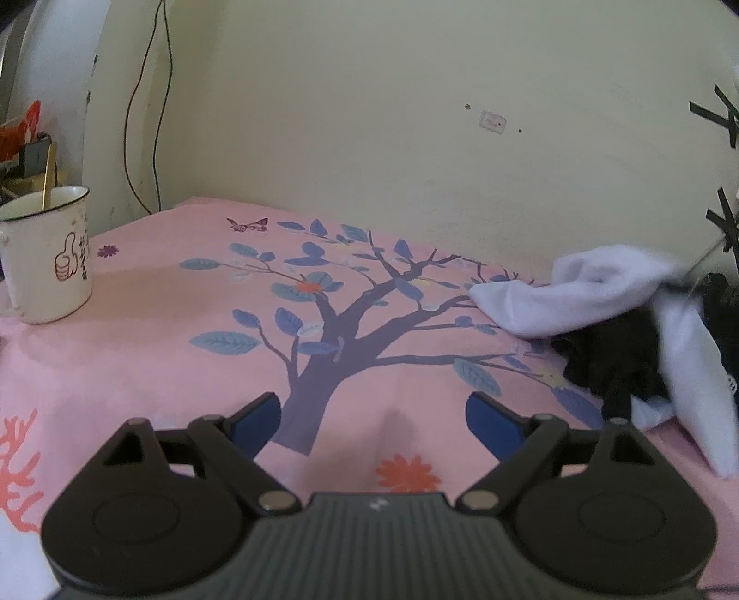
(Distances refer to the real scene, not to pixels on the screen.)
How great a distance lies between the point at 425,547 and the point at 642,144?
58.8 centimetres

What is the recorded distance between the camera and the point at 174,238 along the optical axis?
1.022 ft

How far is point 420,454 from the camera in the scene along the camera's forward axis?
15.4 cm

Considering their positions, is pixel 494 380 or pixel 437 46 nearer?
pixel 494 380

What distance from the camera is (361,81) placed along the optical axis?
392 millimetres

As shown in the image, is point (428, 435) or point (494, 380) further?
point (494, 380)

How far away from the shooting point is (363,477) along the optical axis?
135 mm

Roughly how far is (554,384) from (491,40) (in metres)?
0.44

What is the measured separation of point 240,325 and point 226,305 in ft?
0.09

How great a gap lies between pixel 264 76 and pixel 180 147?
7.06 inches

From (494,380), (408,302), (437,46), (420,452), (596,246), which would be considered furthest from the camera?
(596,246)

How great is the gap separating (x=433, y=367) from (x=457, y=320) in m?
0.09

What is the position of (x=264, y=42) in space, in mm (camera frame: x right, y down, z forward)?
(-169, -406, 367)

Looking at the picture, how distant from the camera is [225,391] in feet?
0.52

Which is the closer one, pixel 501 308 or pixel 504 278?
pixel 501 308

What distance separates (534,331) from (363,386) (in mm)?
185

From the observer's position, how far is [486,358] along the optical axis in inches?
9.93

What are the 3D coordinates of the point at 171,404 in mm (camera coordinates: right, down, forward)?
(-97, 41, 138)

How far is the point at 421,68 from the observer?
14.77 inches

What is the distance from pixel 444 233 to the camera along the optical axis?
0.48 metres

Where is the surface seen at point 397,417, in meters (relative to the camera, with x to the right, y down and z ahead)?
(0.010, 0.052, 0.174)

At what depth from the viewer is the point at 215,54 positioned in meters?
0.37

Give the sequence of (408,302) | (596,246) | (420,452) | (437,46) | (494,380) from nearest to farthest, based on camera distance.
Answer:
(420,452) < (494,380) < (408,302) < (437,46) < (596,246)
